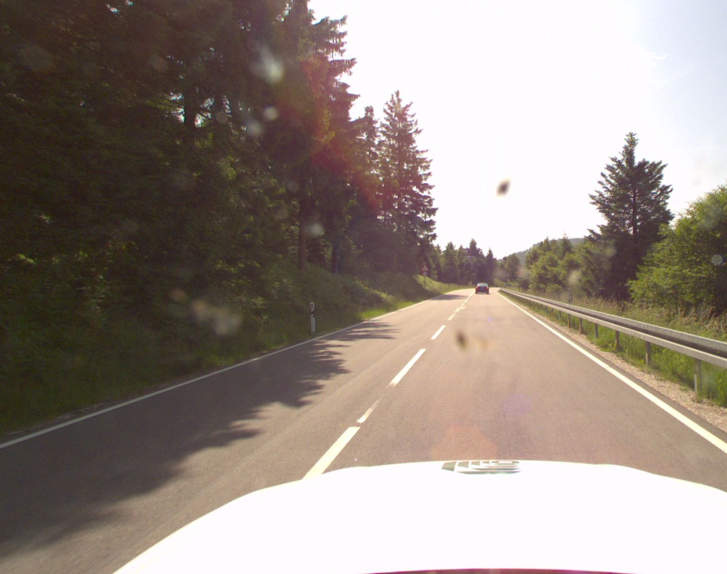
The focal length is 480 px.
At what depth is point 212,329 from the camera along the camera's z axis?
14622 millimetres

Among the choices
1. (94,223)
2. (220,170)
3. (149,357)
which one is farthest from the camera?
(220,170)

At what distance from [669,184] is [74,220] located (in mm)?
33768

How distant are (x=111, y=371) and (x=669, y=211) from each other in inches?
1383

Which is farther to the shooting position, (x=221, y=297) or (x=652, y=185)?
(x=652, y=185)

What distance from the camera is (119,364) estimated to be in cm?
1062

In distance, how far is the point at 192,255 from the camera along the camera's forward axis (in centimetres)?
1369

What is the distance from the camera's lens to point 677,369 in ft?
22.1

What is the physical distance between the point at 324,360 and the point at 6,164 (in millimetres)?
6191

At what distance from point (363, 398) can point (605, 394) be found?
10.5 feet

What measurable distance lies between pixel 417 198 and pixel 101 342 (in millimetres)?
57357

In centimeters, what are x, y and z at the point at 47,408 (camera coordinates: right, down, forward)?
(-391, 155, 733)

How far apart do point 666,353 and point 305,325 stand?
12.5 metres

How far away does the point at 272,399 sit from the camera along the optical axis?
6848 mm

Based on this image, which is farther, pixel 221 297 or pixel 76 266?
pixel 221 297

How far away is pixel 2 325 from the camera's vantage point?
389 inches

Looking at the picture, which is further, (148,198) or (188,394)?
(148,198)

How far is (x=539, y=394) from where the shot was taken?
236 inches

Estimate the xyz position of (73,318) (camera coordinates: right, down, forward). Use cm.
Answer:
(-559, 62, 1127)

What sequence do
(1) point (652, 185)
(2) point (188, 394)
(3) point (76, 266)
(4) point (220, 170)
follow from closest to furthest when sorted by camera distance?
(2) point (188, 394)
(3) point (76, 266)
(4) point (220, 170)
(1) point (652, 185)

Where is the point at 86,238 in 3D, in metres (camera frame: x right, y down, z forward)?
(-5.26, -0.97, 11.03)

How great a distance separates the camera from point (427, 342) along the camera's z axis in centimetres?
1218

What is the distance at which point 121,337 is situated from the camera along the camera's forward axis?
11668 millimetres
